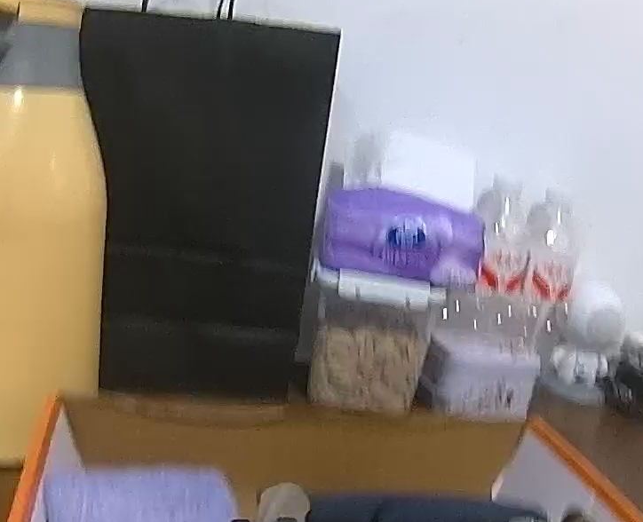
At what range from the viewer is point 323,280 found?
0.561m

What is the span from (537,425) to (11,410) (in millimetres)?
363

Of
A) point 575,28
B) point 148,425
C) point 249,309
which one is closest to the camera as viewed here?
point 148,425

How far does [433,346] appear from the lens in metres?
0.638

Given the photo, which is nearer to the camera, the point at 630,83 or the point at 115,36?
the point at 115,36

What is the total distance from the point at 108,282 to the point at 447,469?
12.35 inches

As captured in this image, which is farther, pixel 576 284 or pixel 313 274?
pixel 576 284

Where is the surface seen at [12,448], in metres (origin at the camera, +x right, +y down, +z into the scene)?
(-0.207, 0.122, 0.399)

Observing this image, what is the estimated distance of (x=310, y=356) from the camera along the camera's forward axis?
62.6 cm

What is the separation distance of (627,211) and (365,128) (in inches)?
13.80

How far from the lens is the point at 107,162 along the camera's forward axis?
1.733ft

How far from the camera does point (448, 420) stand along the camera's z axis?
435 mm

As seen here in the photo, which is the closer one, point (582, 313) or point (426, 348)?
point (426, 348)

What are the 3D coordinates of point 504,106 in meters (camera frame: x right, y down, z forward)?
(0.201, -0.174, 0.698)

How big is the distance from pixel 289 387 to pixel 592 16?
545 millimetres

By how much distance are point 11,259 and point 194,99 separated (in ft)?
0.709

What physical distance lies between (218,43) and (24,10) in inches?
7.21

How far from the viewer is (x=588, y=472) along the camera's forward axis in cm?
38.0

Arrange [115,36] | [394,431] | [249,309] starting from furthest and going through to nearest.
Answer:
1. [249,309]
2. [115,36]
3. [394,431]

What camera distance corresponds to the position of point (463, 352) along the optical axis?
61.4 cm

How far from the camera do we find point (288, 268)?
56.8 cm

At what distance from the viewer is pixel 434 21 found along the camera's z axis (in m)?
0.661

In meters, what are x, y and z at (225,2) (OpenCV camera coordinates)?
(-0.088, -0.256, 0.613)
